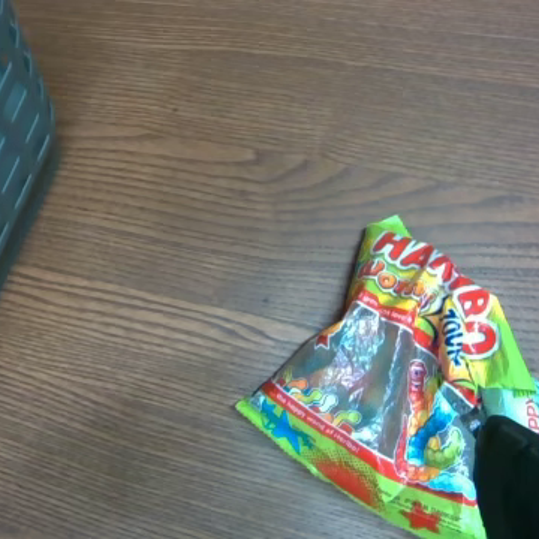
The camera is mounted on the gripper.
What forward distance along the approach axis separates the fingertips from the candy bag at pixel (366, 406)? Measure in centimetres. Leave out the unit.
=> 13.6
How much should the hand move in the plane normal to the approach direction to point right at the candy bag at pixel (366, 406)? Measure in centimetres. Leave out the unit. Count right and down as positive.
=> (8.4, 11.2)
